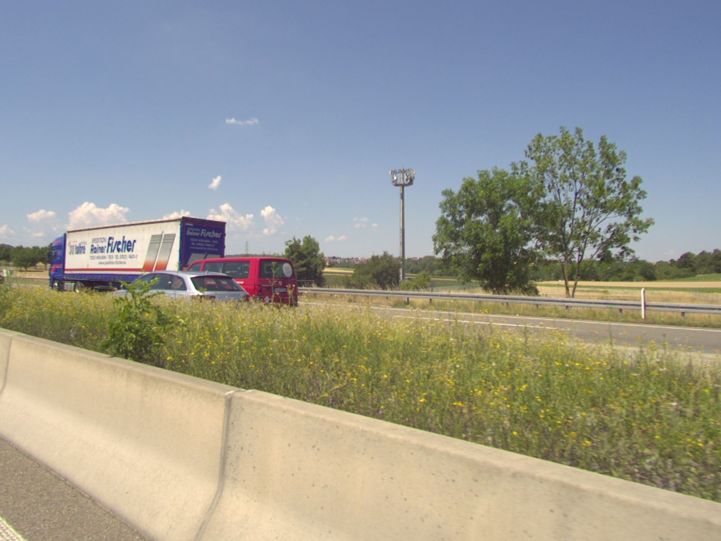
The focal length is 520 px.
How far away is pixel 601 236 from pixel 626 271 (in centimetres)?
181

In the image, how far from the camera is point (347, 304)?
508cm

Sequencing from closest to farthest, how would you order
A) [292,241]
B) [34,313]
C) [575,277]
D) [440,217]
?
[34,313] < [575,277] < [440,217] < [292,241]

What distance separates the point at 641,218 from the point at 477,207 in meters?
7.60

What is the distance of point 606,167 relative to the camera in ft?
78.2

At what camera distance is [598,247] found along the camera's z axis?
23835 mm

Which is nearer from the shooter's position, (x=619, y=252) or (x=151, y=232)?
(x=619, y=252)

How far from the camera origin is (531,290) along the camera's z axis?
27.8 meters

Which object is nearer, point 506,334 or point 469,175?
point 506,334

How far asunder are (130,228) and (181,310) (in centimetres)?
2327

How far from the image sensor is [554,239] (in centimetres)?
2753

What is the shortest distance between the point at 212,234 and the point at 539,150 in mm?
15846

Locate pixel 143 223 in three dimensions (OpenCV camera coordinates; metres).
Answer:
(-11.40, -2.40, 26.46)

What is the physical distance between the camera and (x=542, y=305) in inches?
890

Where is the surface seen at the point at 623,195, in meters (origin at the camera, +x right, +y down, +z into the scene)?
(11.81, -3.29, 23.77)

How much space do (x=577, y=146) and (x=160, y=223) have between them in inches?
797

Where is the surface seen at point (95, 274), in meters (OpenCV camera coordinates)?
(-15.54, 0.20, 29.56)

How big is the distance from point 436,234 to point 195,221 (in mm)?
12998

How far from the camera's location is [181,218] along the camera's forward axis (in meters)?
24.3

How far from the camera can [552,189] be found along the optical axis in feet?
87.8

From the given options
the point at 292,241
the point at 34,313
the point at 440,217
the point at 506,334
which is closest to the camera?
the point at 34,313

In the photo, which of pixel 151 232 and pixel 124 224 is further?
pixel 124 224

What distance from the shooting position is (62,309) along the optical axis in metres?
7.21
